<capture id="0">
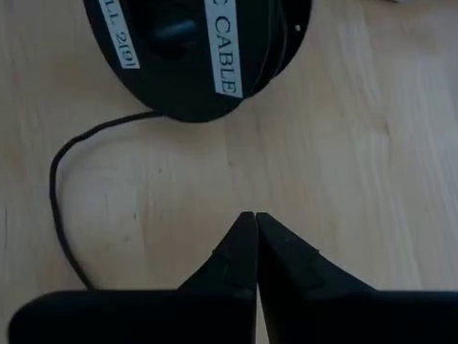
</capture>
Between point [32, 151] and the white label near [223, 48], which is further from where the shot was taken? point [32, 151]
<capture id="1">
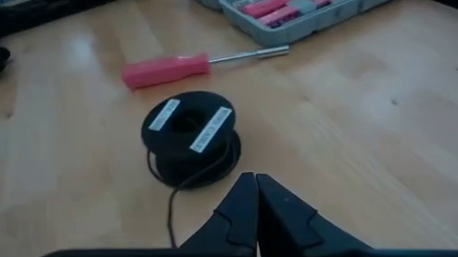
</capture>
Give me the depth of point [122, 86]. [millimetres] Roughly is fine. 319 mm
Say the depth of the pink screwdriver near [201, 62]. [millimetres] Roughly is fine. 303 mm
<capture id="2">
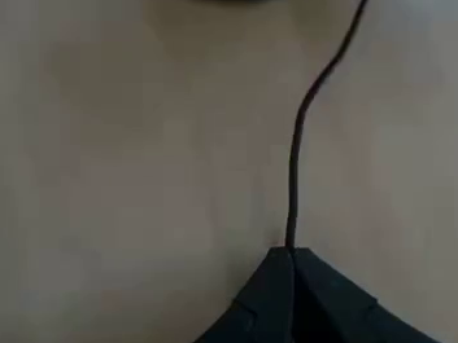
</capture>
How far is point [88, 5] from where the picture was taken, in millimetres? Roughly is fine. 129 mm
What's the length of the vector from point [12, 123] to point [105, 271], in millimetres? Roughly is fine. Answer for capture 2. 47 mm
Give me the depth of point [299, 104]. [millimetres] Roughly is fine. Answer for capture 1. 255 mm
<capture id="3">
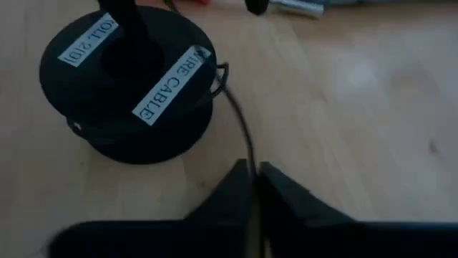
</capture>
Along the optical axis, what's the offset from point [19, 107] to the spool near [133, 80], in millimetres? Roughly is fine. -22 mm
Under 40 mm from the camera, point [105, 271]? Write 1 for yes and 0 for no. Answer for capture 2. 0
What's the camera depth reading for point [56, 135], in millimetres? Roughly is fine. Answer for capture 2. 116 mm
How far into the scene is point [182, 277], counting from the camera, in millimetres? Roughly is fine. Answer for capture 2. 109 mm
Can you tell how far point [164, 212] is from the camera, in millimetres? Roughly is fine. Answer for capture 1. 200 mm
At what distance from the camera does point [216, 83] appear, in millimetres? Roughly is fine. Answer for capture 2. 127 mm
